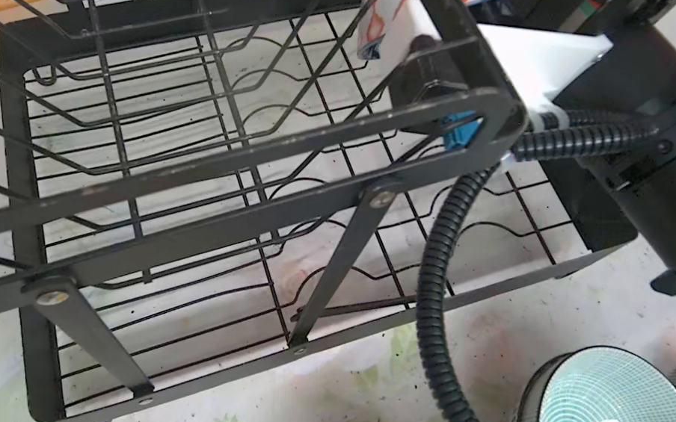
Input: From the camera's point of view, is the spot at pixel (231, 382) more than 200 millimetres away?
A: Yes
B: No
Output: A
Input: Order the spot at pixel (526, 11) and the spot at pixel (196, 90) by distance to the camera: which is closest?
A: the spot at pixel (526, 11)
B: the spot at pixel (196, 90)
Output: A
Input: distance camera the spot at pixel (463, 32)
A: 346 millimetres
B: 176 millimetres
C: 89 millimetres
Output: B
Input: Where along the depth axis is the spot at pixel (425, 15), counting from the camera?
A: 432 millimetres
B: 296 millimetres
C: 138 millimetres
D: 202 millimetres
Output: D
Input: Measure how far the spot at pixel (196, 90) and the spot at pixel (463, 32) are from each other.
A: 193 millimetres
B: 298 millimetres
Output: B
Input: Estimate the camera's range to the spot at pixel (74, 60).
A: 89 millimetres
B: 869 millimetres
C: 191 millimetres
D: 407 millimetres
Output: D
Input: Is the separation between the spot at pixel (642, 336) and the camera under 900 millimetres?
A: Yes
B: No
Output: A
